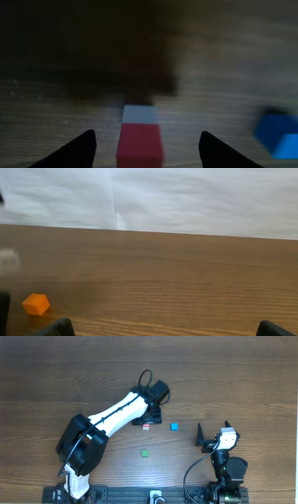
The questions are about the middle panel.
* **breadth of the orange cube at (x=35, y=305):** 44 mm
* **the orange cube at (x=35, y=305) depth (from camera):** 319 mm
